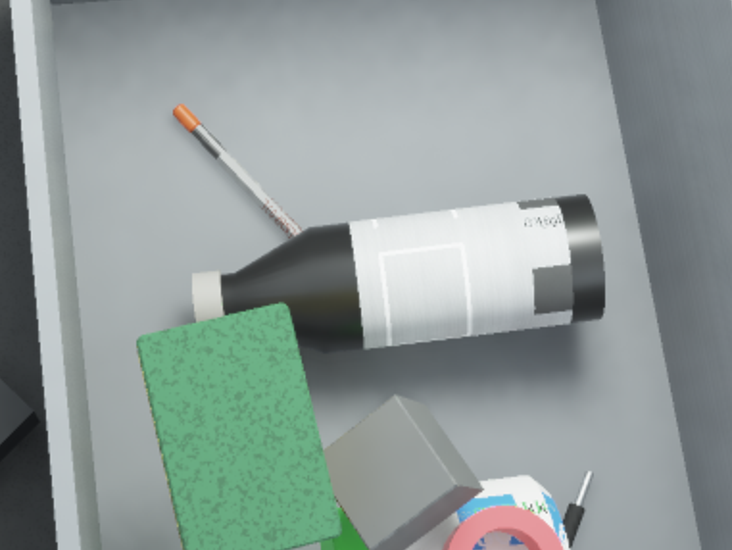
Estimate the distance that separates the cube at (x=398, y=475) and the spot at pixel (x=473, y=35). Answer: 11.3 inches.
what is distance of the bottle at (x=425, y=275) to the camera Answer: 27.1 inches.
What is the true 3D distance from the sponge at (x=239, y=437) to the spot at pixel (x=659, y=449)? Answer: 10.4 inches.
Which is closest to the camera between the spot at pixel (x=462, y=485) and the spot at pixel (x=659, y=449)? Answer: The spot at pixel (x=462, y=485).
How long would a straight line from the spot at pixel (x=513, y=325) to the bottle at (x=425, y=275) be? Answer: 2.0 inches.
Please report the distance between the lens and the spot at pixel (x=27, y=318). Answer: 29.0 inches.
